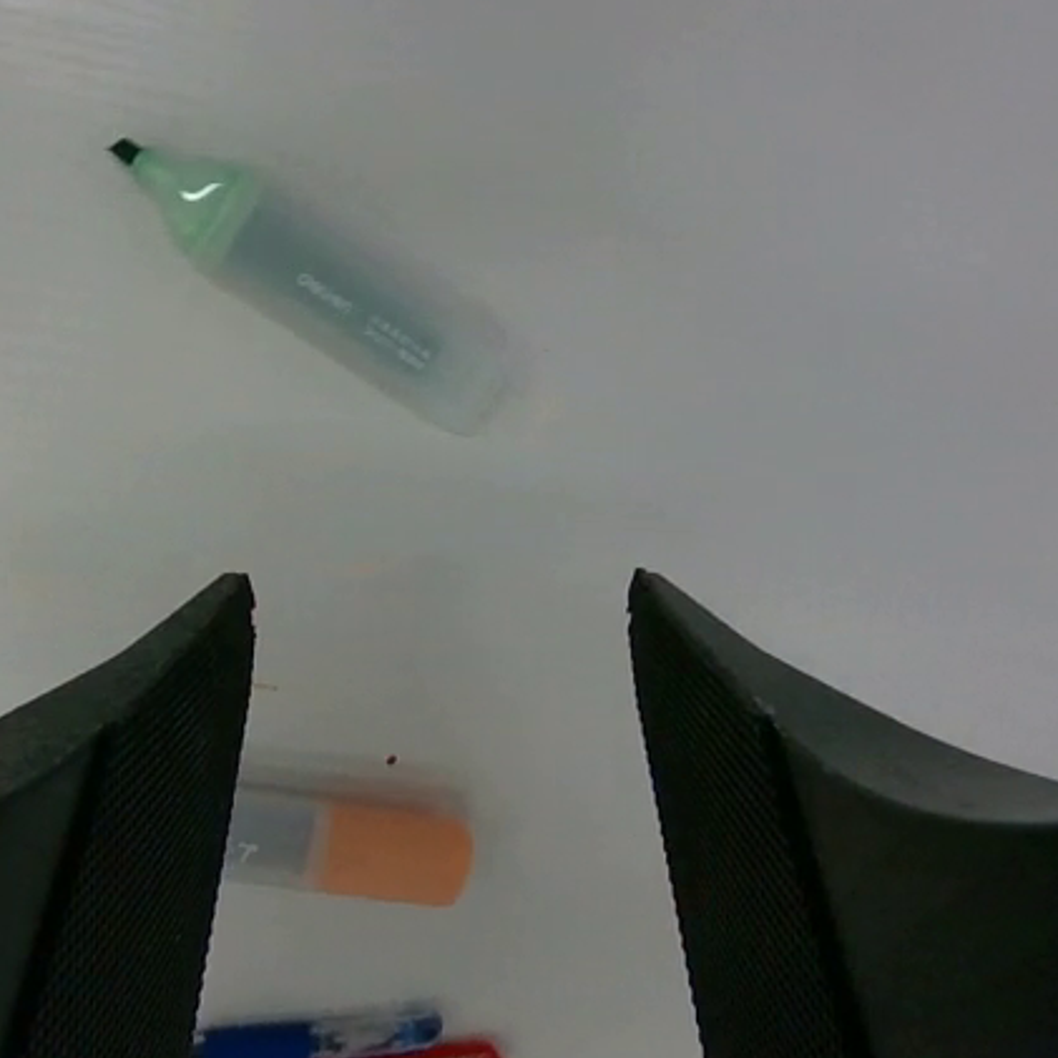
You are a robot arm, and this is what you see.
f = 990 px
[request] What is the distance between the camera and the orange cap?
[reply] 25.9 centimetres
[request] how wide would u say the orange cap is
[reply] 2.3 centimetres
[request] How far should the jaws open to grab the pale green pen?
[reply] 2.4 centimetres
